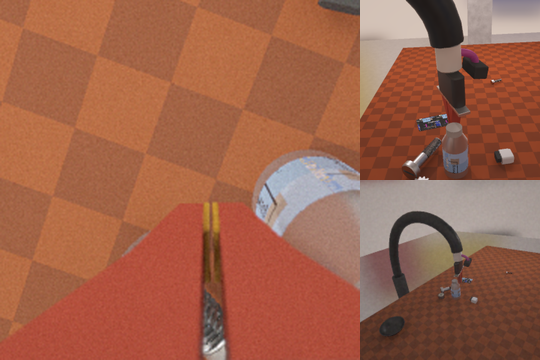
| pixel (65, 9) distance from lens (centimetres) | 17.1 |
| depth to pixel (291, 131) (centimetres) | 17.8 |
| straight-line distance pixel (291, 131) to pixel (65, 9) (centimetres) | 11.3 |
| lens-to-pixel (17, 308) distance (centimetres) | 21.1 |
| measured depth of pixel (27, 219) (centimetres) | 19.8 |
| measured distance pixel (17, 308) to pixel (294, 112) (centimetres) | 16.4 |
| pixel (294, 112) distance from viewpoint (centimetres) | 17.5 |
